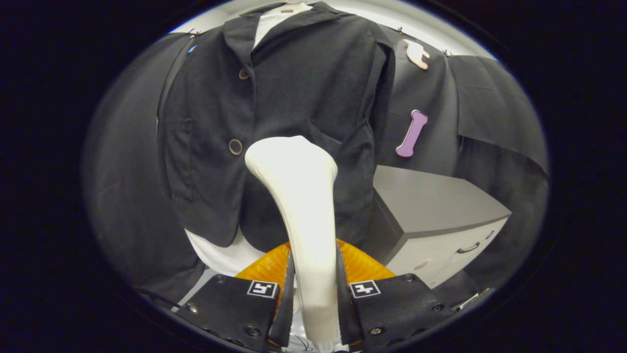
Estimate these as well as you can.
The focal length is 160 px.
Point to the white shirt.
column 220, row 254
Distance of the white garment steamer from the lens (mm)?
127 mm.
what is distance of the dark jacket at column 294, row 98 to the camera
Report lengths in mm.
178 mm.
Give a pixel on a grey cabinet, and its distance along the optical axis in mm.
column 431, row 206, 239 mm
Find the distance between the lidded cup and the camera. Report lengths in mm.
No lidded cup in view.
